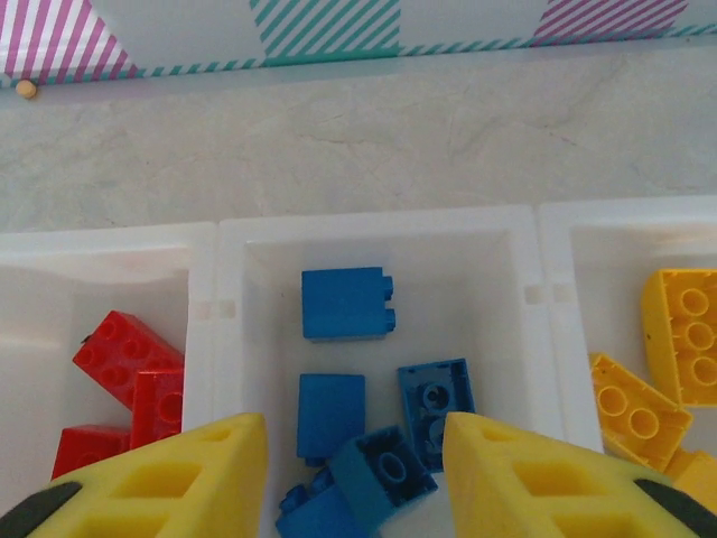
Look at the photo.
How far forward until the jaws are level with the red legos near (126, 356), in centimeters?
10.8 cm in the pointing direction.
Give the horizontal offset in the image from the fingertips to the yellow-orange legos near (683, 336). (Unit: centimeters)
It comes to 15.5 cm right.
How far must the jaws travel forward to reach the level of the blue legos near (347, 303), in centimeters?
Roughly 10.9 cm ahead of the tips.
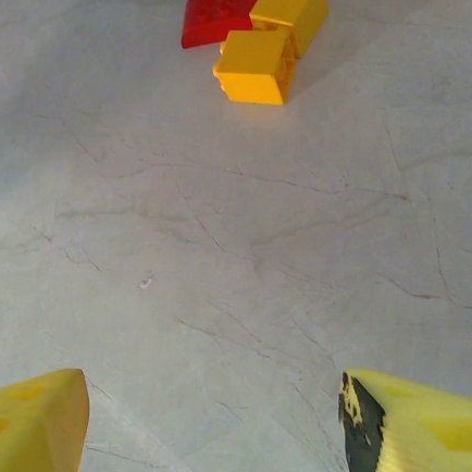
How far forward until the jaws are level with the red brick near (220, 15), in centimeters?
26.0 cm in the pointing direction.
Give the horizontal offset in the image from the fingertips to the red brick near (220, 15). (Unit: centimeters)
It comes to 0.7 cm right.
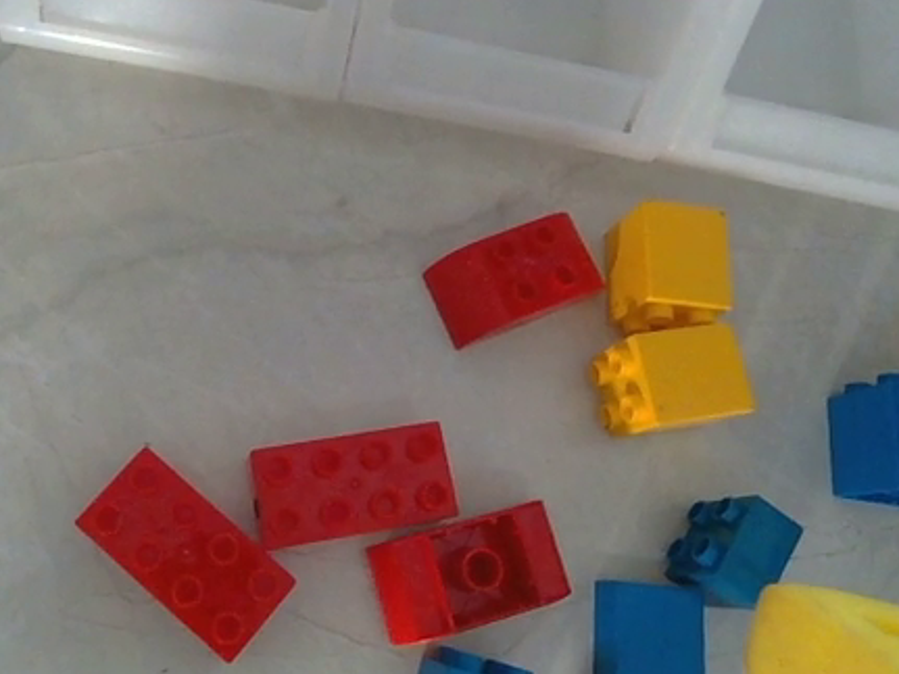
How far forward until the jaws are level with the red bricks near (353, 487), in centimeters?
14.4 cm in the pointing direction.
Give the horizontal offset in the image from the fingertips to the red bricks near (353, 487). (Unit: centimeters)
It comes to 0.7 cm right.
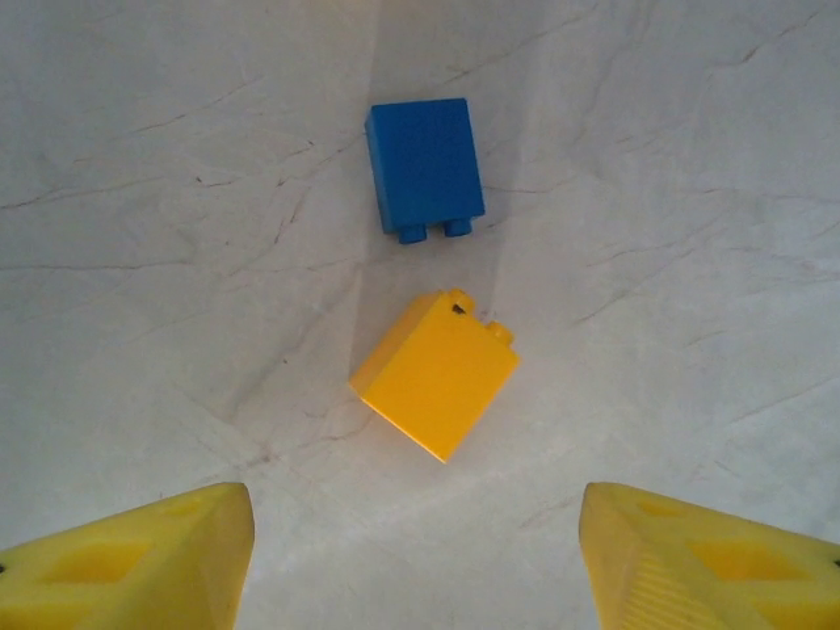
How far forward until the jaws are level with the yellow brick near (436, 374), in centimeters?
5.7 cm in the pointing direction.
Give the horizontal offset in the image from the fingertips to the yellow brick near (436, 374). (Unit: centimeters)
It comes to 0.6 cm right.
